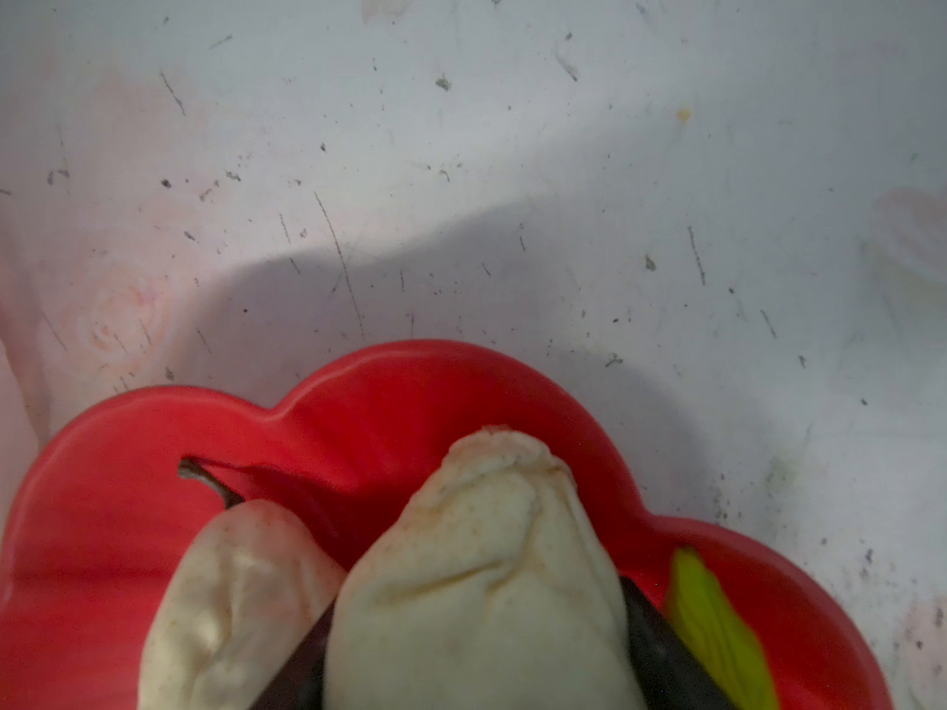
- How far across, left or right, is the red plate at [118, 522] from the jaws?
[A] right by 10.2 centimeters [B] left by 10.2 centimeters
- [B]
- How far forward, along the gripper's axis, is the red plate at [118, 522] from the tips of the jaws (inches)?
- 0.8 inches.
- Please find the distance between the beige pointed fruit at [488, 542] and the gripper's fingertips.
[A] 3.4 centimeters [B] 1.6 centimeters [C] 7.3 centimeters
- [A]
